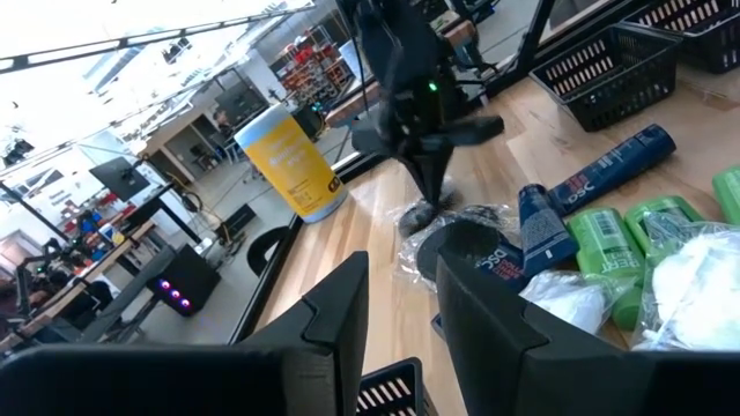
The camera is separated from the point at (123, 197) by 368 cm.
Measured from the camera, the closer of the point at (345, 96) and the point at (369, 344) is the point at (369, 344).
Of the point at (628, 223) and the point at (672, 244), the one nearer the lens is the point at (672, 244).
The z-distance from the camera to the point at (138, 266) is 358 cm.
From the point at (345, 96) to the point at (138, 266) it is 286 cm.
